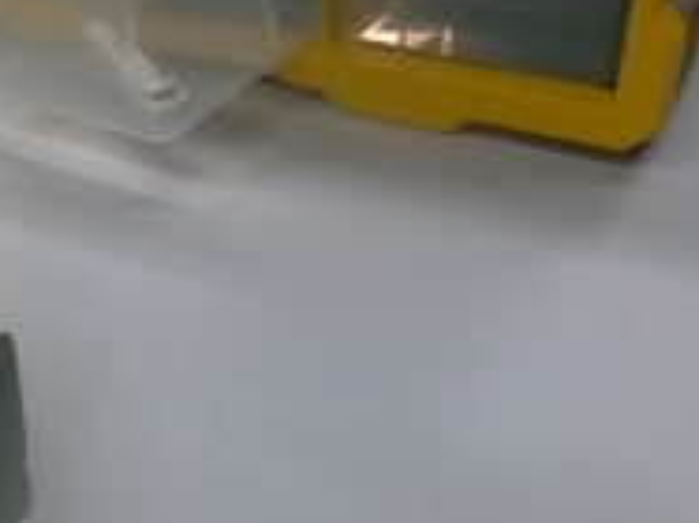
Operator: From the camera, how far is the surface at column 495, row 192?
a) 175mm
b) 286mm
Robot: b)
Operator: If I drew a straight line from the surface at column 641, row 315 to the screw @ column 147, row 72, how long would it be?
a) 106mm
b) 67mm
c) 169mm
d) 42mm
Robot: c)
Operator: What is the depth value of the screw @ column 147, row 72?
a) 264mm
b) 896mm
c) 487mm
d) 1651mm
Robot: a)
